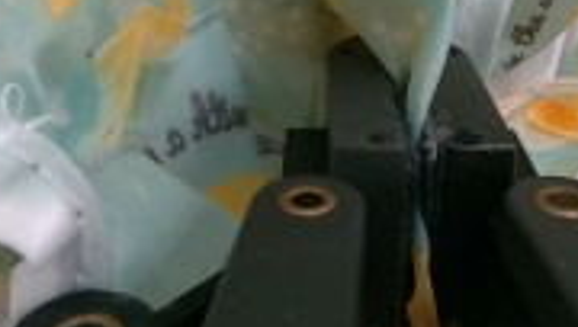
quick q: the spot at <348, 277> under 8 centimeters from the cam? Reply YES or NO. YES
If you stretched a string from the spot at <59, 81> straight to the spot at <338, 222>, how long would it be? 0.04 meters
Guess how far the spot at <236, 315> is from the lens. 0.06 meters
